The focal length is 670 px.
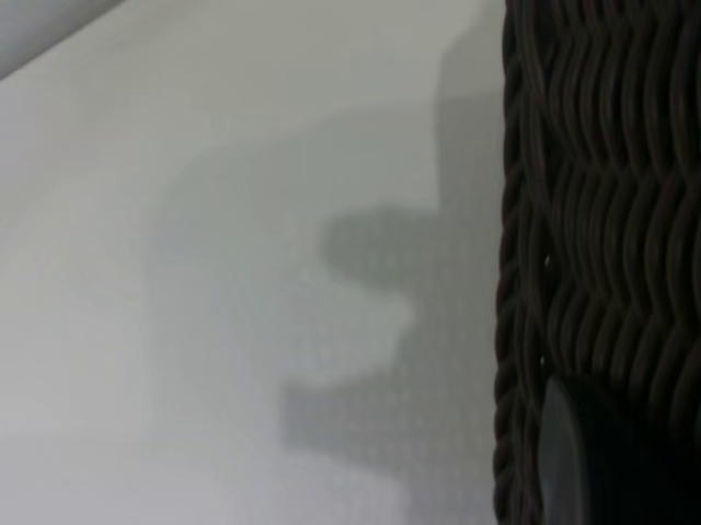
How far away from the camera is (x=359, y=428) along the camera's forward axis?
10.66 inches

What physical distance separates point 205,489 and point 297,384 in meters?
0.058

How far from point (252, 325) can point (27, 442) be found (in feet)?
0.364

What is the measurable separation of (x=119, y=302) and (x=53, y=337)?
0.110ft

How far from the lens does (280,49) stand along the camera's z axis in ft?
0.933

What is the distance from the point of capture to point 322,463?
0.273 metres

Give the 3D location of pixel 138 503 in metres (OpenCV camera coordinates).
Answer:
(-0.092, 0.098, 0.284)

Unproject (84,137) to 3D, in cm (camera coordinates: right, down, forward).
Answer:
(-11.9, -5.8, 29.5)

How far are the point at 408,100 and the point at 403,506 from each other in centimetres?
16.3

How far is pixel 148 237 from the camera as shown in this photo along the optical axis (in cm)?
28.8

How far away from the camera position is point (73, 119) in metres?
0.296

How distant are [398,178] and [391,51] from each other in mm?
53

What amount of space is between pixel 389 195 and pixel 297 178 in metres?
0.040

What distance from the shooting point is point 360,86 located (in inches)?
10.98

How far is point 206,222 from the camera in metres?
0.285

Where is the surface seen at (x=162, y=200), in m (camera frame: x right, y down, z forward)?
(-0.084, -0.030, 0.288)

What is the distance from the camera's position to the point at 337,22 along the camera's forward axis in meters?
0.281

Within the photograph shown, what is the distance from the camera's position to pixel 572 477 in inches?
3.77
